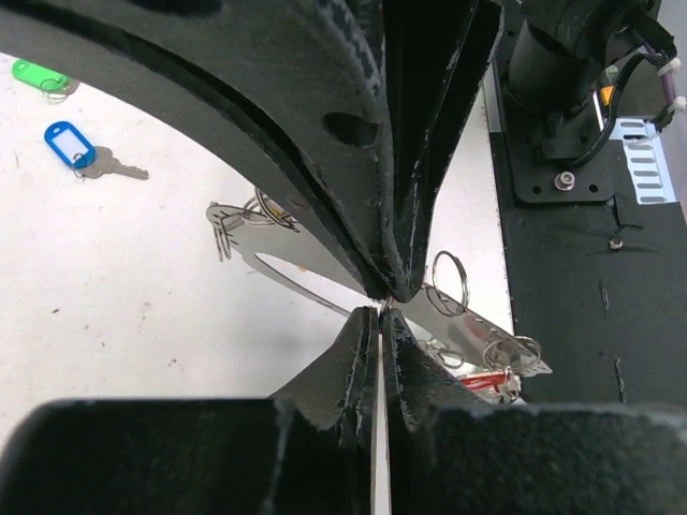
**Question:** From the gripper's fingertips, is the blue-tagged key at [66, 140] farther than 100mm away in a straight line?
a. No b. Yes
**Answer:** b

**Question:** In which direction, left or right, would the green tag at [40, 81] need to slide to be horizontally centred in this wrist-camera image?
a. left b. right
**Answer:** b

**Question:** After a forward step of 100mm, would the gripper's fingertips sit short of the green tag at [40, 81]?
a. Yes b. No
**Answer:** a

